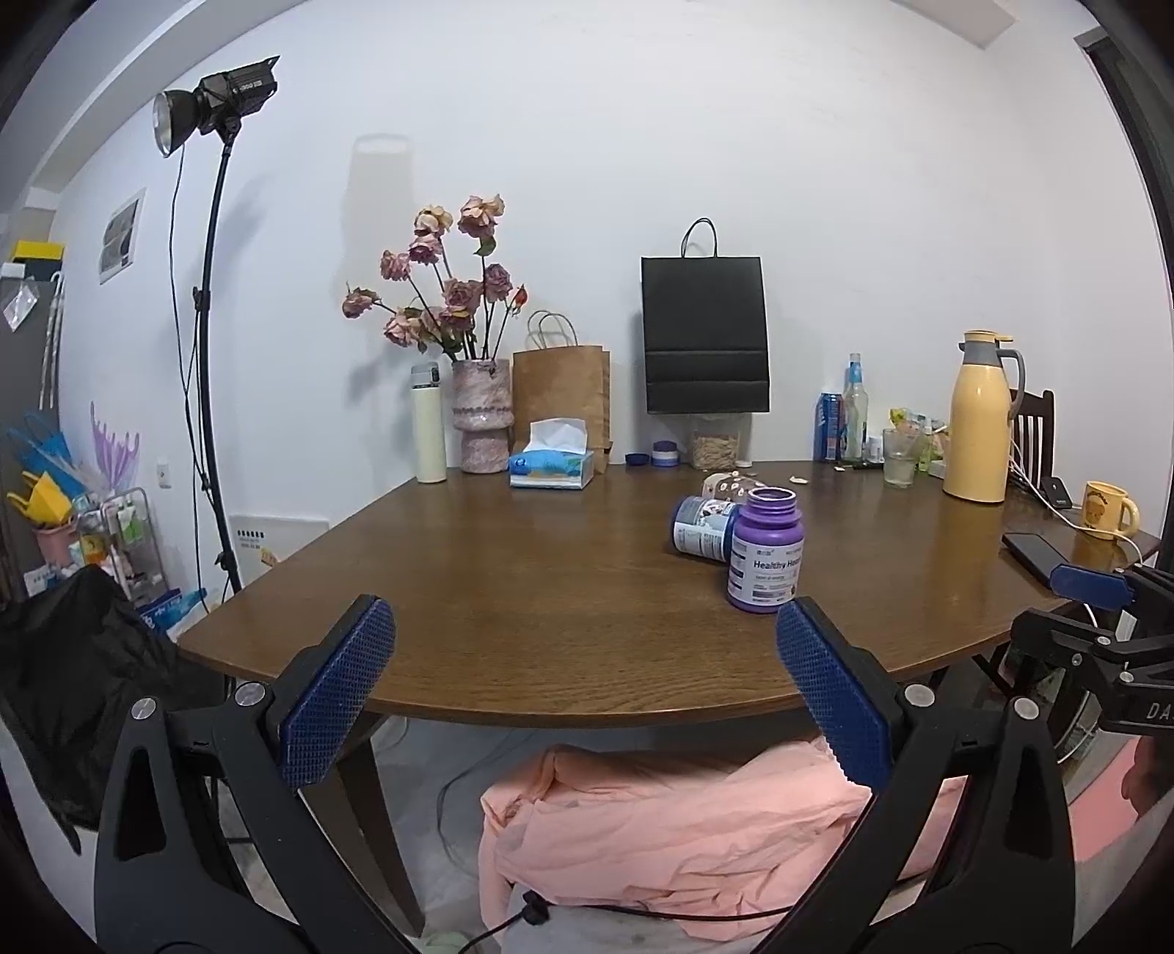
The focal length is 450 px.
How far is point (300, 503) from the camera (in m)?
1.075
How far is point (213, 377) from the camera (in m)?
1.008
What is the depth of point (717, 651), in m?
0.302
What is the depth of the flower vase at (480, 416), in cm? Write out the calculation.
True span ≈ 12.4 cm
Edges: (453, 417), (513, 415)
Span in the image = √((513 - 453)² + (417 - 415)²) = 60 px
Distance from the camera = focal length × true span / span in the image = 450 × 12.4 / 60 = 93.0 cm
